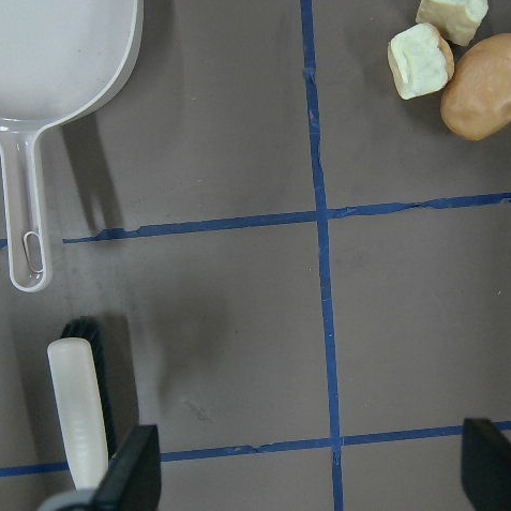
1. In the camera image, does the brush handle at (71, 361) fail to be on the gripper's right?
Yes.
2. If the image is revealed gradually from the bottom up, which of the brush handle at (71, 361) or the dustpan handle at (18, 147) appears first?
The brush handle.
3. If the robot turned its wrist camera as little as possible so that the brush handle at (71, 361) ended up dead centre, would it turn right or left?
Left.
